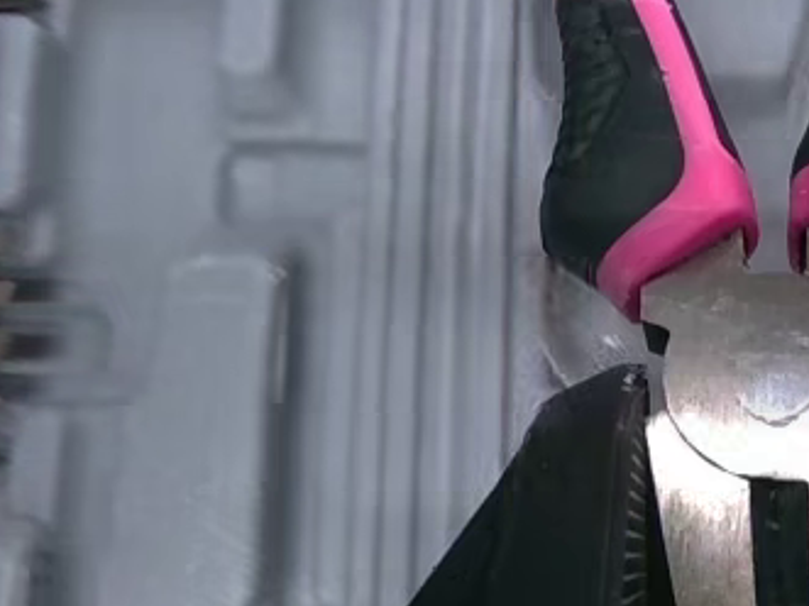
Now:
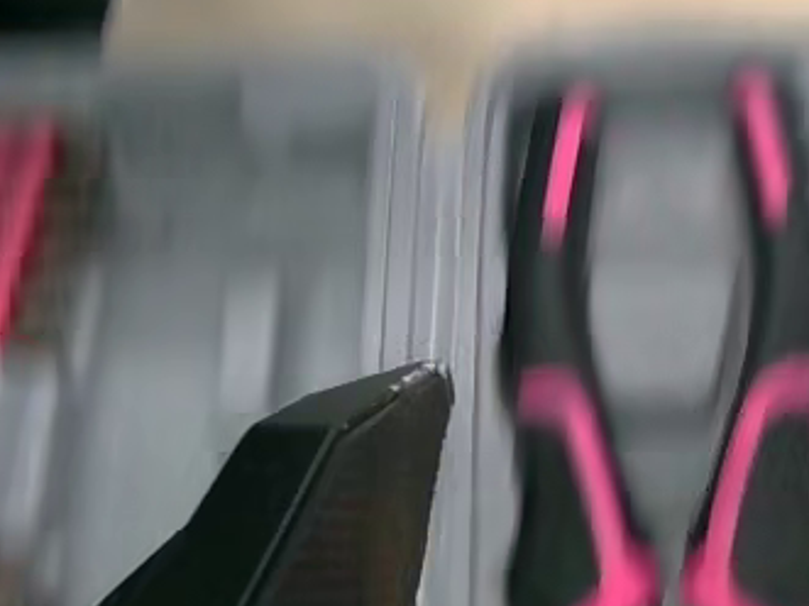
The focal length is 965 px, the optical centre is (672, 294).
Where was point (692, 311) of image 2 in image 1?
out of view
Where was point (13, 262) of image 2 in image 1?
out of view
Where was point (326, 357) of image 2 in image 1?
[341, 24]
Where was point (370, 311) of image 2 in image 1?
out of view
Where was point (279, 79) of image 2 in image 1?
out of view
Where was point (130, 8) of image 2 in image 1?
out of view
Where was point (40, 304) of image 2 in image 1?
out of view
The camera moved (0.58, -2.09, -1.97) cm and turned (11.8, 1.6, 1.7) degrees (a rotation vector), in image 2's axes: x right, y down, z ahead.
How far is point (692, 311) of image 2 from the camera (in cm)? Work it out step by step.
In image 1: out of view, so can't triangulate
Depth ≈ 18.4 cm
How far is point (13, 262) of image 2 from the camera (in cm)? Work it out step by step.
In image 1: out of view, so can't triangulate
Depth ≈ 17.2 cm
